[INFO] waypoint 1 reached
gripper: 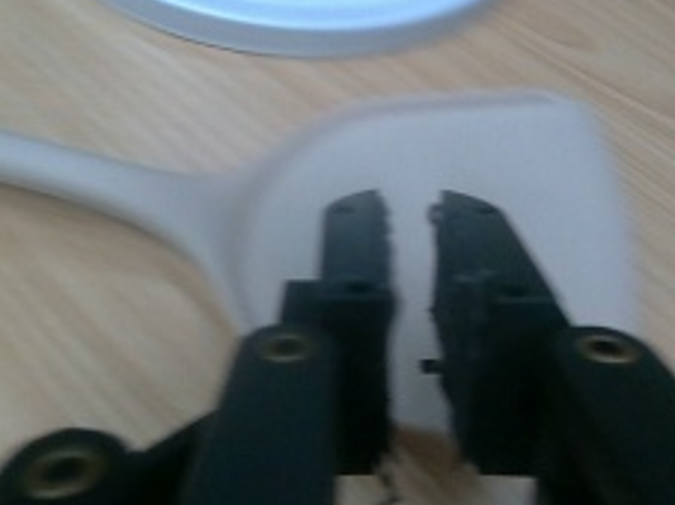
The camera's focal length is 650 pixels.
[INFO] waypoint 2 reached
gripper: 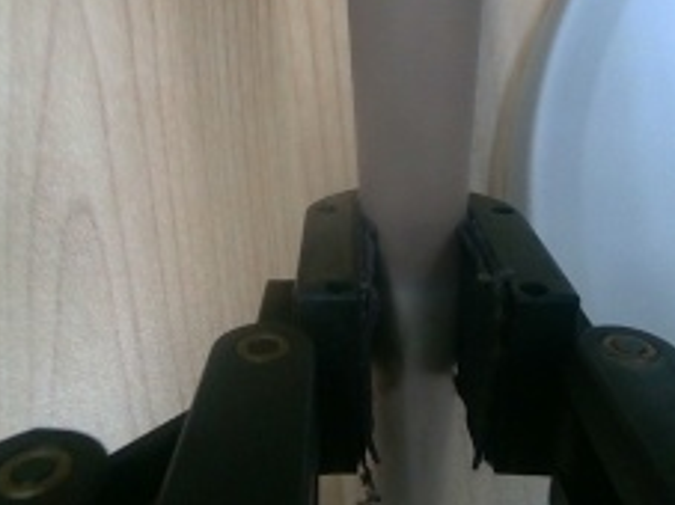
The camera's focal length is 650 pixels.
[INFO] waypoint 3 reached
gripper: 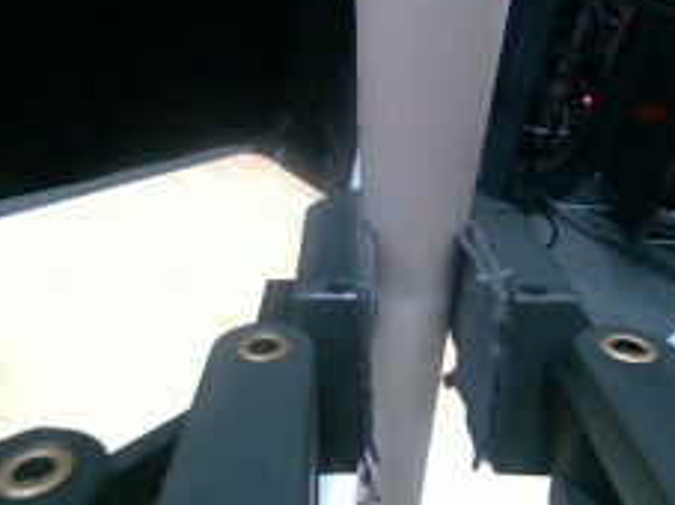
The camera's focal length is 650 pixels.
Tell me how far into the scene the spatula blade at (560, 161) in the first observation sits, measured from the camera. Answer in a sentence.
From where the picture was taken, the spatula blade at (560, 161) in the first observation is about 16.8 cm away.
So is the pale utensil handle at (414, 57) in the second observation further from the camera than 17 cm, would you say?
Nope
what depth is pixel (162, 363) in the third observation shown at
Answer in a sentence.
Measured from the camera, pixel (162, 363) in the third observation shown is 43.8 cm away.
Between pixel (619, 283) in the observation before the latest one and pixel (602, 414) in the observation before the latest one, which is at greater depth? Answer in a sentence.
Of pixel (619, 283) in the observation before the latest one and pixel (602, 414) in the observation before the latest one, the more distant from the viewpoint is pixel (619, 283) in the observation before the latest one.
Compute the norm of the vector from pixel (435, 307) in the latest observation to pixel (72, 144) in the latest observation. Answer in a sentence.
The straight-line distance between pixel (435, 307) in the latest observation and pixel (72, 144) in the latest observation is 126.9 cm.
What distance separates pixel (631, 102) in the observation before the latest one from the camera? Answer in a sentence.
The depth at pixel (631, 102) in the observation before the latest one is 14.3 cm.
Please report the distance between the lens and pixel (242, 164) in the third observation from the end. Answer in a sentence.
Pixel (242, 164) in the third observation from the end appears at a camera distance of 18.4 cm.
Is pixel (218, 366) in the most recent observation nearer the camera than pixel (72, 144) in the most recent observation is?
Yep
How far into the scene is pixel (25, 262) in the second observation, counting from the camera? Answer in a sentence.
In camera coordinates, pixel (25, 262) in the second observation has a depth of 13.8 cm.
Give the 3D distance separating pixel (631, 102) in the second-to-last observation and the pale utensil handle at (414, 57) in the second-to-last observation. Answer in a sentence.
The real-world distance between pixel (631, 102) in the second-to-last observation and the pale utensil handle at (414, 57) in the second-to-last observation is approximately 9.0 cm.
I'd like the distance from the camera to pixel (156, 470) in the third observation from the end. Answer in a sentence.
Measured from the camera, pixel (156, 470) in the third observation from the end is 6.5 cm away.
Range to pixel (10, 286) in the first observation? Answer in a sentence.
Pixel (10, 286) in the first observation is at a depth of 15.9 cm.
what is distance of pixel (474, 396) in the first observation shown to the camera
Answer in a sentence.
From the lens, pixel (474, 396) in the first observation shown is about 8.0 cm away.
